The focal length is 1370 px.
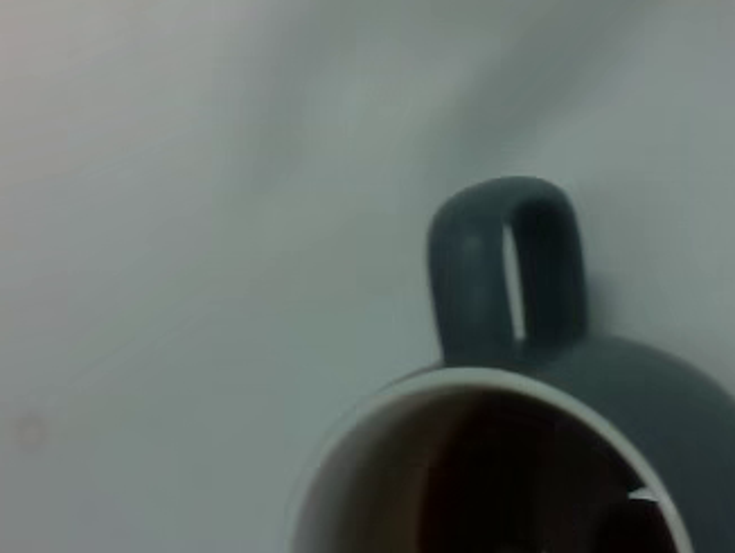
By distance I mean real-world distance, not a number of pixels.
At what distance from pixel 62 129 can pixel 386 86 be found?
0.099 meters

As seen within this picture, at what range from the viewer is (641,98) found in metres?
0.315

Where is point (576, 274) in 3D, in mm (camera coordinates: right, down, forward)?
(44, 0, 292)

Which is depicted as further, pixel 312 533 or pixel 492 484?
pixel 492 484

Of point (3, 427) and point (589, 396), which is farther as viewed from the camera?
point (3, 427)

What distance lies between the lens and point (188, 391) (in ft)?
1.190

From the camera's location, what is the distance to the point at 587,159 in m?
0.320

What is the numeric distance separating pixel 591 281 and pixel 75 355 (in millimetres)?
147

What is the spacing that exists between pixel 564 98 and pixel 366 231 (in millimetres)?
58

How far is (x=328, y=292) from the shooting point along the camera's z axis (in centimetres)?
34.7

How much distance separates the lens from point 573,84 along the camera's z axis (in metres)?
0.322

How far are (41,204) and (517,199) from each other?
168 mm

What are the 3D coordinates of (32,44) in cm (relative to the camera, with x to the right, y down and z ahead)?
(-9.3, -6.5, 38.8)

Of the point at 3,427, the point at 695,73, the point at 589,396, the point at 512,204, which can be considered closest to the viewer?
the point at 589,396

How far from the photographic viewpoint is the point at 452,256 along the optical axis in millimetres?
257

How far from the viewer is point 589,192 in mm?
319

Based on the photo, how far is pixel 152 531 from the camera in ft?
1.200

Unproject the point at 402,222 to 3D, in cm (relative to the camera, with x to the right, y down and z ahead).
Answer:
(0.9, -1.3, 33.9)

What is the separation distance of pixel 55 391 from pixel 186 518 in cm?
5.4

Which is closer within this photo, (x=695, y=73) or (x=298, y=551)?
(x=298, y=551)

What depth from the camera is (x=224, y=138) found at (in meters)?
0.361

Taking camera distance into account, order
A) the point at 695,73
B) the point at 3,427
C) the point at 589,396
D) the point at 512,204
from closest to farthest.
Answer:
the point at 589,396 → the point at 512,204 → the point at 695,73 → the point at 3,427

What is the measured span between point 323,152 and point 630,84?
0.078 metres
